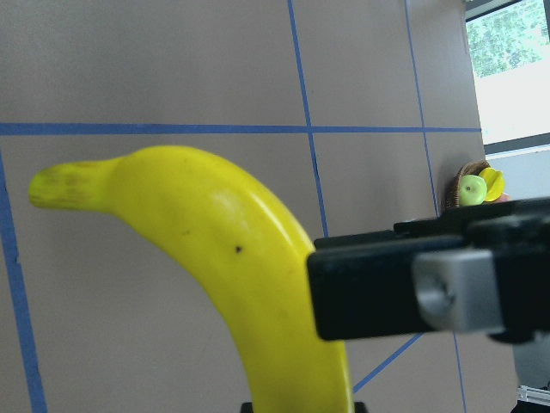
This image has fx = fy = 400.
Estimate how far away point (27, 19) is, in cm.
32.9
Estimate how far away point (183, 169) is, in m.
0.133
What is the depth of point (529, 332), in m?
0.075
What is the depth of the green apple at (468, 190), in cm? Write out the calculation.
True span ~ 6.0 cm
Edges: (459, 190), (486, 190)
Span in the image = 486 - 459 = 27 px
Distance from the camera = focal length * true span / span in the image = 400 * 6.0 / 27 = 88.9 cm
